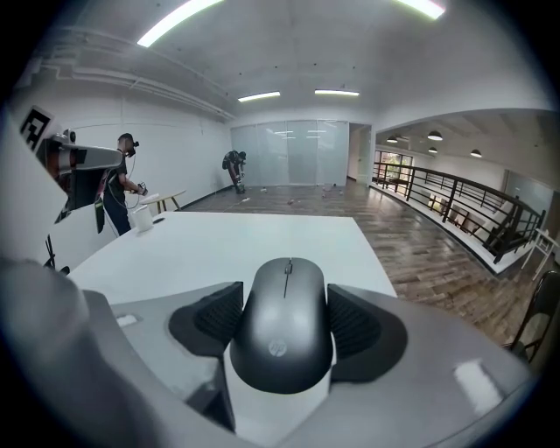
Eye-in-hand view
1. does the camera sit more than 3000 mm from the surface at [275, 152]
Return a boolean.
true
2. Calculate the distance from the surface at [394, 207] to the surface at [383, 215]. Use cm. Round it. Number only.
69
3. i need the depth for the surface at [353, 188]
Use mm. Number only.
3958
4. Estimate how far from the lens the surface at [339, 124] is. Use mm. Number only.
3491
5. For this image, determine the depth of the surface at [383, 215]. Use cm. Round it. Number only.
208
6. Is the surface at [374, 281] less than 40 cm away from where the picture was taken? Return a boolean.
true
